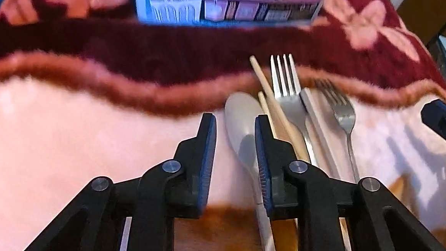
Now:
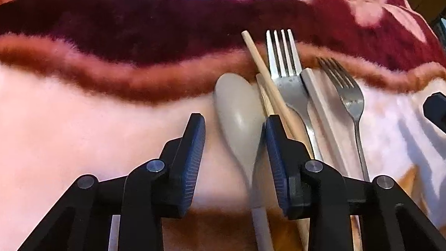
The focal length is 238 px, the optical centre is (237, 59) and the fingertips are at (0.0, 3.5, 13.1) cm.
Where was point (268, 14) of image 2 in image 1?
[271, 41]
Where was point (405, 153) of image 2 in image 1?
[395, 162]
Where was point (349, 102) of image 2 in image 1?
[341, 117]
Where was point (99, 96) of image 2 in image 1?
[127, 110]
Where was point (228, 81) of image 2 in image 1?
[236, 99]
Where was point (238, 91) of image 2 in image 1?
[245, 107]
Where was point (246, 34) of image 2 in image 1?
[253, 59]
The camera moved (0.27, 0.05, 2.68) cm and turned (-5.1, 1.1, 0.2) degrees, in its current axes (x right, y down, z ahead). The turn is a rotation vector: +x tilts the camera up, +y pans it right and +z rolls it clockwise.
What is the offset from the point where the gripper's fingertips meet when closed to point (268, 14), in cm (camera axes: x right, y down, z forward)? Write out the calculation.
In image 1: (271, 41)
Lens distortion: small
With the camera's turn undone = (271, 41) rotated by (5.1, -1.1, -0.2) degrees = (267, 19)
Shift in y = 19 - 14 = 5 px, too small to triangulate
Estimated depth ≈ 18.1 cm
Right of the camera = (x - centre x) · depth / focal length = (268 - 237) · 18.1 / 238 = 2.4 cm
Down from the camera = (y - centre y) · depth / focal length = (14 - 59) · 18.1 / 238 = -3.4 cm
Offset = (right, down, depth) - fingertips = (2.4, -3.4, 18.1) - (0.0, 3.5, 13.1) = (2.4, -6.9, 5.0) cm
Between the fingers? no
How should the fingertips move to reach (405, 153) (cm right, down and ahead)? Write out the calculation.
In image 1: (395, 162)
Lens distortion: too large to triangulate
Estimated depth ≈ 14.0 cm
Right of the camera ≈ 13.0 cm
Down from the camera ≈ 7.3 cm
Offset = (right, down, depth) - fingertips = (13.0, 7.3, 14.0) - (0.0, 3.5, 13.1) = (13.0, 3.8, 0.9) cm
Between the fingers? no
